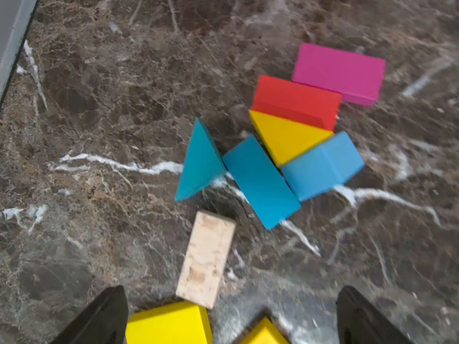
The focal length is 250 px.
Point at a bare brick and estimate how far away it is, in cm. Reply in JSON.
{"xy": [206, 259], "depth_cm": 18.1}
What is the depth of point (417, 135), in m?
0.181
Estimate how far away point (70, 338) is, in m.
0.069
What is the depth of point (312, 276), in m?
0.184
